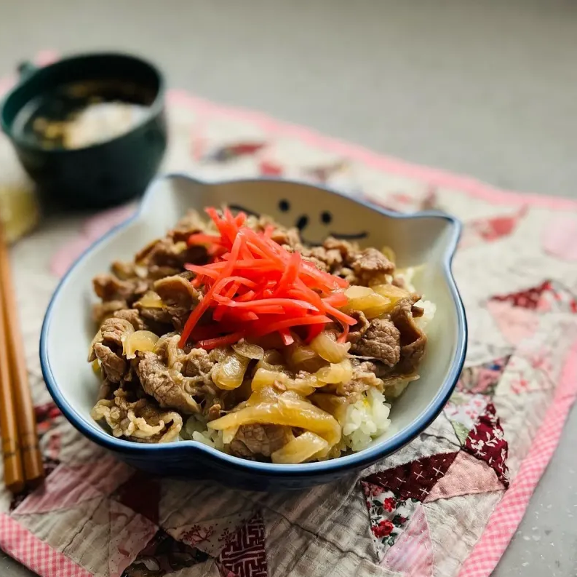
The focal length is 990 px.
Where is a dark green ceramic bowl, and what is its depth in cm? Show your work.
Position in the image: (99, 159)
Edges: (30, 177), (160, 73)
Apparent size = √((160 - 30)² + (177 - 73)²) = 166 px
Actual size ≈ 8.9 cm
Depth = focal length · actual size / apparent size = 990 · 8.9 / 166 = 53.1 cm
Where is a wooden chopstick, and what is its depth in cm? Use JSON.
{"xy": [14, 354], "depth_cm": 44.3}
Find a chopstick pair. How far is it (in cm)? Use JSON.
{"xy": [9, 361], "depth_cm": 44.0}
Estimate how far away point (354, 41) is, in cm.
67.1
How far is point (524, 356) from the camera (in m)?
0.43
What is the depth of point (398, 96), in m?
0.61
